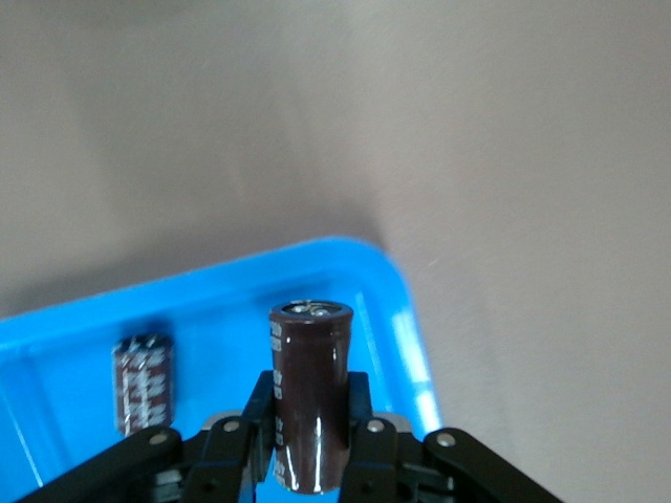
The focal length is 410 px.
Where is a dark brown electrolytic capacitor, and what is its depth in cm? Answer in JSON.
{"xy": [310, 330], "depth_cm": 13.2}
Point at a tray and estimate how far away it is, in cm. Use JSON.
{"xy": [57, 395], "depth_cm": 23.3}
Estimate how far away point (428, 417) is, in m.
0.198
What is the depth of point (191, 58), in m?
0.205
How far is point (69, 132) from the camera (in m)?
0.212
